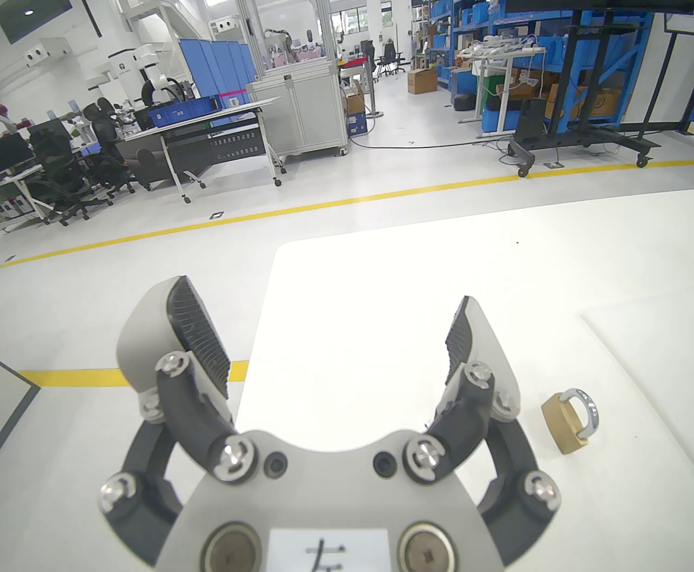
Input: Looking at this photo, what's the depth of the silver-shackled brass padlock at (x=566, y=424), in m? Digits only.
Output: 0.2
Input: Can you estimate how far the point at (x=502, y=112) is from the point at (x=202, y=148), in m? Digits only.
Output: 3.1
Input: What depth would a depth sensor at the camera report for the point at (x=202, y=148), in m? Digits only.
Output: 2.8
